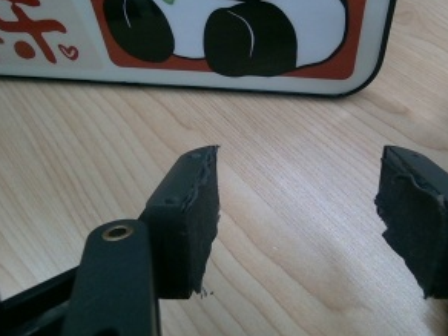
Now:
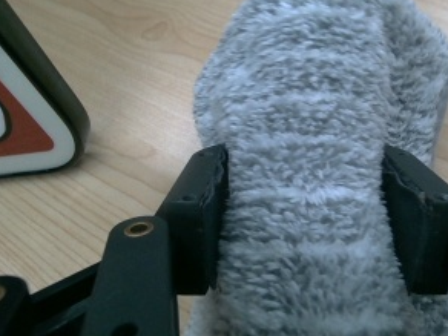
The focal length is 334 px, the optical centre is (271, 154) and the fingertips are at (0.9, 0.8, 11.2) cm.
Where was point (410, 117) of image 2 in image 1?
out of view
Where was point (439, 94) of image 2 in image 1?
out of view
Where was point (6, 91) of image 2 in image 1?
[359, 27]
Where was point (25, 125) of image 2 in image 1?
[345, 56]
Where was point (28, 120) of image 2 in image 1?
[351, 53]
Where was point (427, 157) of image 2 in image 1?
out of view
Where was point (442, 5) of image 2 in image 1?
out of view
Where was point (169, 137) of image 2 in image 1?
[420, 102]
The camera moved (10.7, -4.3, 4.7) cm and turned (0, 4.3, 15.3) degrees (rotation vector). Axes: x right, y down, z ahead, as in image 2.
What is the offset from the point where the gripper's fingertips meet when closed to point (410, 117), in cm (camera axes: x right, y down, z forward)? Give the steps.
Match in image 1: out of view, so can't triangulate
Estimated depth ≈ 10.4 cm
Right of the camera = (x - centre x) · depth / focal length = (410 - 271) · 10.4 / 334 = 4.3 cm
Down from the camera = (y - centre y) · depth / focal length = (117 - 154) · 10.4 / 334 = -1.2 cm
Offset = (right, down, depth) - fingertips = (4.3, -1.2, 10.4) - (0.9, 0.8, 11.2) = (3.4, -2.0, -0.8) cm
Would closing now pinch that exact spot? no
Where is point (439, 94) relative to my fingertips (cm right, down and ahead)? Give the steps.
Match in image 1: out of view, so can't triangulate
Estimated depth ≈ 10.3 cm
Right of the camera = (x - centre x) · depth / focal length = (439 - 271) · 10.3 / 334 = 5.2 cm
Down from the camera = (y - centre y) · depth / focal length = (94 - 154) · 10.3 / 334 = -1.9 cm
Offset = (right, down, depth) - fingertips = (5.2, -1.9, 10.3) - (0.9, 0.8, 11.2) = (4.3, -2.7, -0.9) cm
Would closing now pinch that exact spot? no
